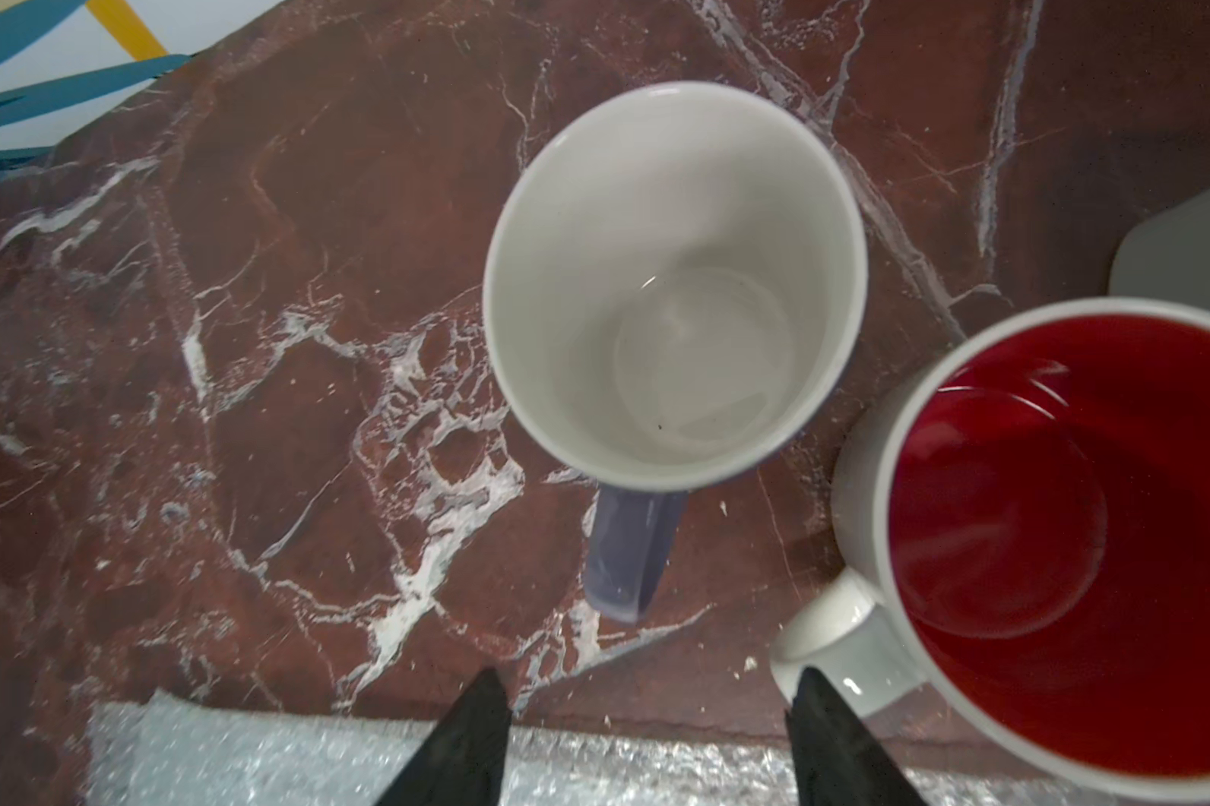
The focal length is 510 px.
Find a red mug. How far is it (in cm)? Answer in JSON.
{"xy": [1111, 496], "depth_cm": 14.8}
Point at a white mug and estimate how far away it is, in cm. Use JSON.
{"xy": [853, 635], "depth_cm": 11.5}
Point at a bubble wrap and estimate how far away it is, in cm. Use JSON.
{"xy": [210, 784], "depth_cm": 22.3}
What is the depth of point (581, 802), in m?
0.186
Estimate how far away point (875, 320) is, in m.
0.185
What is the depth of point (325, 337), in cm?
23.9
